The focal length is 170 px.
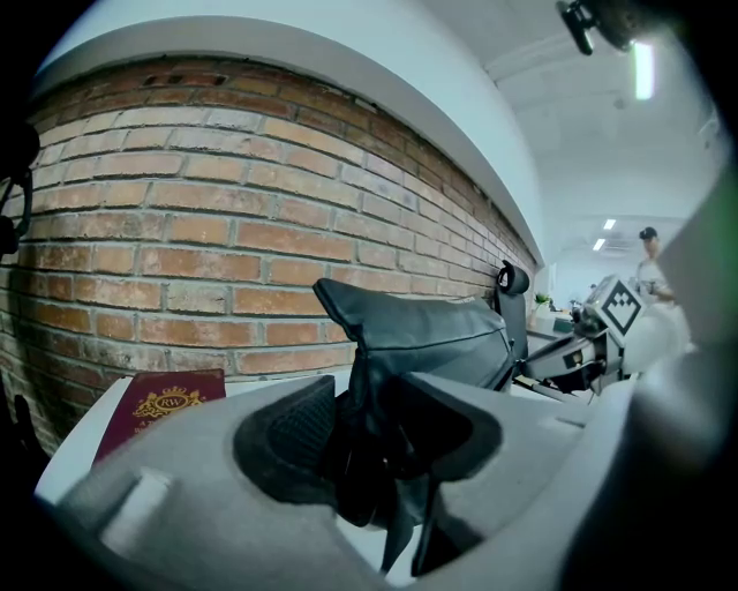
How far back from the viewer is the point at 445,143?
16.42 inches

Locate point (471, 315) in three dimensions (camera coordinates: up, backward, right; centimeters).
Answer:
(-2.5, -17.6, 11.3)

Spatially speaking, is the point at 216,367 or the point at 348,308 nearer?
the point at 348,308

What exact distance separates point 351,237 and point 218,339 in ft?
1.071

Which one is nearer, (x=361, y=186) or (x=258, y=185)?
(x=258, y=185)

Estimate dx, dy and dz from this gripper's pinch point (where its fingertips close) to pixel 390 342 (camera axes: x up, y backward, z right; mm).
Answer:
(23, 4, 6)

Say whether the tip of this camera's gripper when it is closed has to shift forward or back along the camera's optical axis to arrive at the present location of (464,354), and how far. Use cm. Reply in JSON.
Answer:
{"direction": "forward", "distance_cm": 2.8}

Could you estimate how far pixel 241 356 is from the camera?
0.268m

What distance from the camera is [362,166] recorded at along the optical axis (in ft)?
1.170

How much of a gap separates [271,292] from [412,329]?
0.269m

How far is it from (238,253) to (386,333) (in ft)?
0.953

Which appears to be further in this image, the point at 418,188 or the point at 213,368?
the point at 418,188

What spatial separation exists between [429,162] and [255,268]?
587 mm

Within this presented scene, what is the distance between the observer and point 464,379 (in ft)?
0.415

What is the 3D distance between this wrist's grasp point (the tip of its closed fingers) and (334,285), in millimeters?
65

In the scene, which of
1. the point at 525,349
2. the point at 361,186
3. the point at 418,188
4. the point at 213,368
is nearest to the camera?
the point at 213,368

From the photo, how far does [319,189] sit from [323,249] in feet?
0.408

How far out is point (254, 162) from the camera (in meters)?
0.239

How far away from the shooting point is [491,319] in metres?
0.198

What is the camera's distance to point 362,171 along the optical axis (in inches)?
14.10

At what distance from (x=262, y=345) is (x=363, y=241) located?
0.983 ft

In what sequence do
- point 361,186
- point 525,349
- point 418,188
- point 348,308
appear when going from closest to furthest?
point 348,308 → point 361,186 → point 418,188 → point 525,349

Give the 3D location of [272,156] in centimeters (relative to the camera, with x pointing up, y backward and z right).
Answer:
(25.9, -25.5, -18.2)

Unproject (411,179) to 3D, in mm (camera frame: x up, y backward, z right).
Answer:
(326, -439, 122)

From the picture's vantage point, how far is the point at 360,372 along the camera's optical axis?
0.316ft

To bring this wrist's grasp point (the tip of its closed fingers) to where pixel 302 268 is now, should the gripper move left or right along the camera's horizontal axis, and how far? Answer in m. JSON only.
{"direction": "left", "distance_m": 0.133}

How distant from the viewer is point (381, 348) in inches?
3.97
